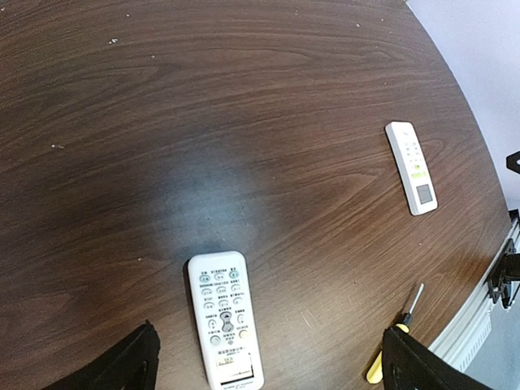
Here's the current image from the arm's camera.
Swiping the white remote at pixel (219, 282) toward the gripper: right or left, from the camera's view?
Right.
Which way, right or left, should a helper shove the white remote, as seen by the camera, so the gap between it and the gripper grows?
Left.
